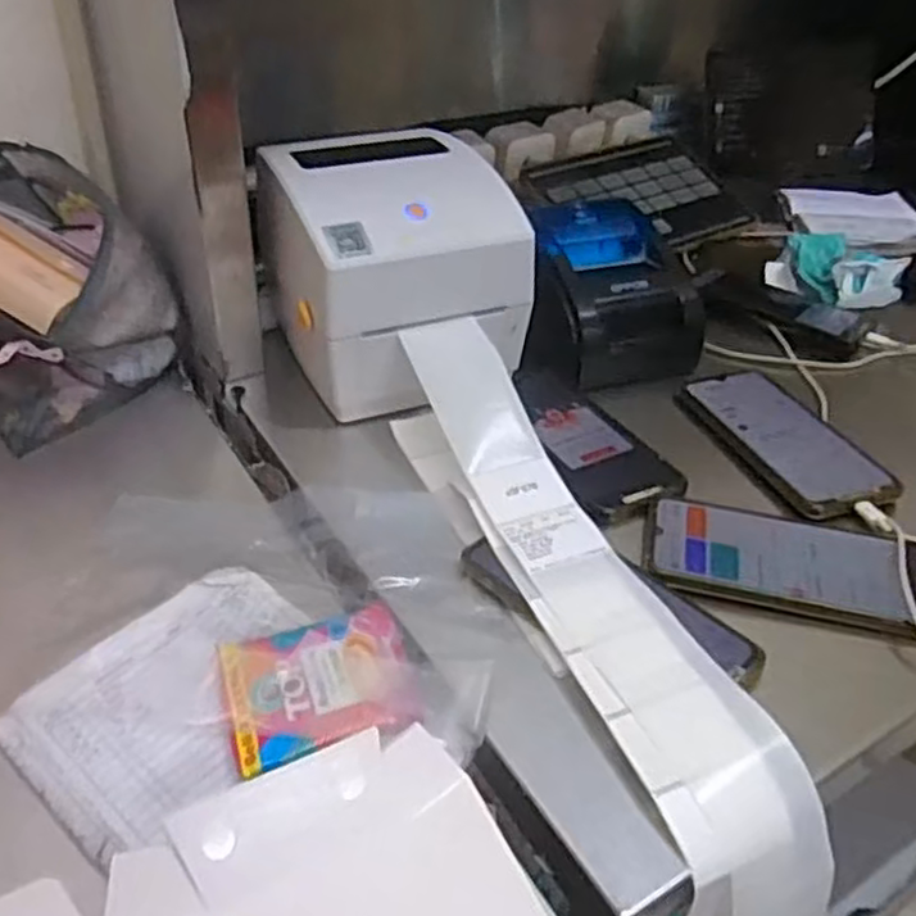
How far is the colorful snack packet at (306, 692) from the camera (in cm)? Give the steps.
Opposite edges: (225, 717), (410, 663)
Real span: about 10.8 cm
Span in pixels = sqrt((410 - 225)^2 + (717 - 663)^2) = 193 px
Focal length: about 860 px
Depth = focal length * real span / span in pixels = 860 * 10.8 / 193 = 48.1 cm
